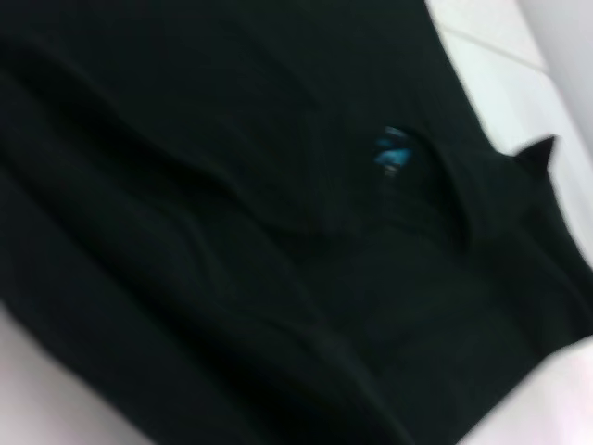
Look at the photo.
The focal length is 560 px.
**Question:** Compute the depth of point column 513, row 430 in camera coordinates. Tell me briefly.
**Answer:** Seen from the camera, point column 513, row 430 lies at a depth of 0.384 m.

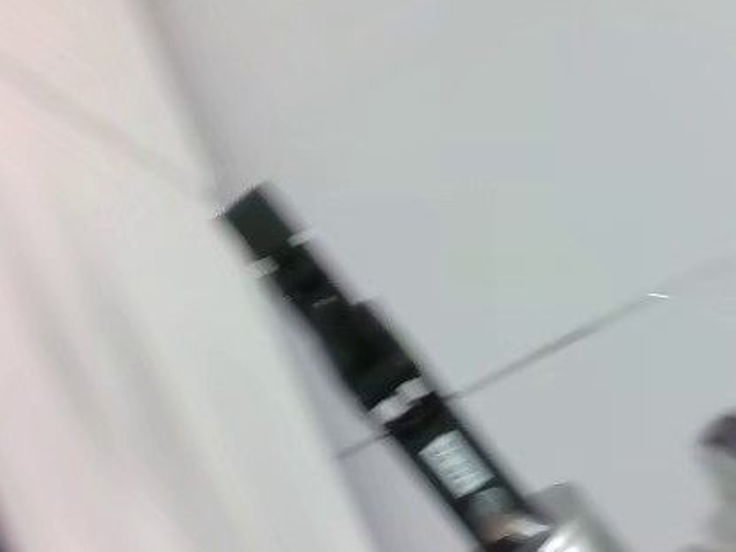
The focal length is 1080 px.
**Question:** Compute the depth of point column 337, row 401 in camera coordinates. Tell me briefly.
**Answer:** Seen from the camera, point column 337, row 401 lies at a depth of 0.715 m.

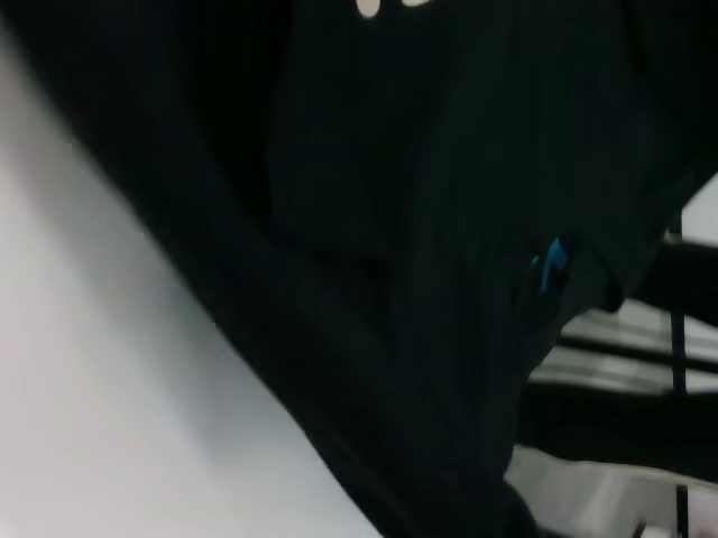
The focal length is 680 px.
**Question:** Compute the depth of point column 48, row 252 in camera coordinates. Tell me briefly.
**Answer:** Seen from the camera, point column 48, row 252 lies at a depth of 0.166 m.

